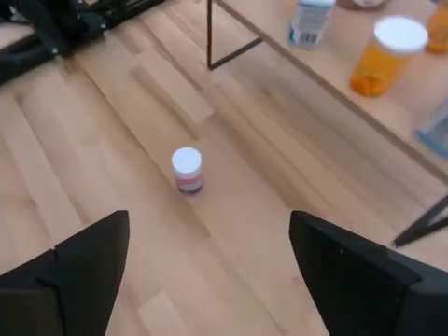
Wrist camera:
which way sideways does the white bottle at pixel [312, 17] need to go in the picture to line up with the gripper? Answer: Left
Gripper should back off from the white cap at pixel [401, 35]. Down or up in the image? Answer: Down
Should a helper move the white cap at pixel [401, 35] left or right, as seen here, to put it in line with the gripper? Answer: Left
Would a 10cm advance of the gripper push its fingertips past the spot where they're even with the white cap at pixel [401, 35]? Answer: Nope
